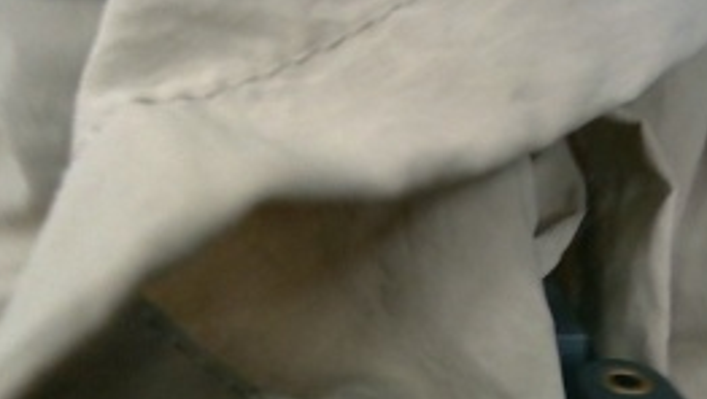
From where the picture was taken, the surface at (438, 341) is about 7 cm away.
Seen from the camera, the surface at (346, 52) lies at a depth of 7 cm.
In this image, the depth of the surface at (419, 155) is roughly 7 cm.
The Euclidean distance from the surface at (438, 341) to the surface at (398, 41) measures 4 cm.
Seen from the camera, the surface at (398, 41) lies at a depth of 7 cm.
Of the surface at (700, 281) and the surface at (276, 52), the shallower in depth is the surface at (276, 52).
